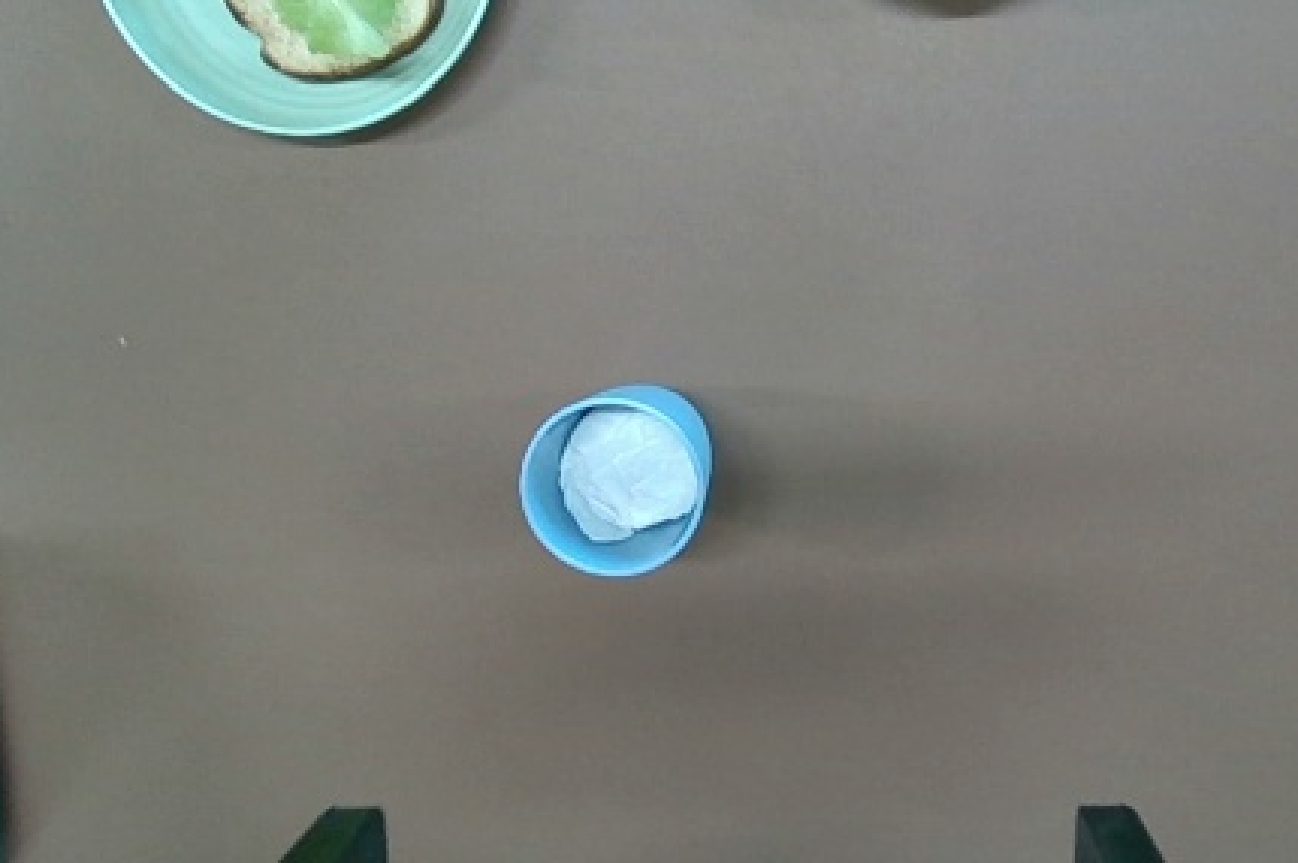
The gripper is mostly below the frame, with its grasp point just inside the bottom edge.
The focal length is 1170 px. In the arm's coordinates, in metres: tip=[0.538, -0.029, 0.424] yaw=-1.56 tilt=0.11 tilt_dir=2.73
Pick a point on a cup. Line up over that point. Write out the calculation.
Cup: at (650, 547)
Going straight down, the gripper lands at: (828, 352)
Offset right in the image ≈ -0.081 m
Offset up in the image ≈ -0.076 m
Image right, in the arm's axes = (cos(yaw), sin(yaw)) = (cos(-1.56), sin(-1.56)) = (0.011, -1.000)
Image up, in the arm's axes = (-sin(yaw), cos(yaw)) = (1.000, 0.011)
Move = offset right · image right + offset up · image up = -0.081 · (0.011, -1.000) + (-0.076) · (1.000, 0.011) = (-0.077, 0.080) m
Target = tip + move = (0.538, -0.029) + (-0.077, 0.080) = (0.461, 0.051) m
Distance to move = √((-0.077)² + 0.080²) = 0.111 m
Lined up before moving (within 0.02 m)? 0.111 ≥ 0.02, so no
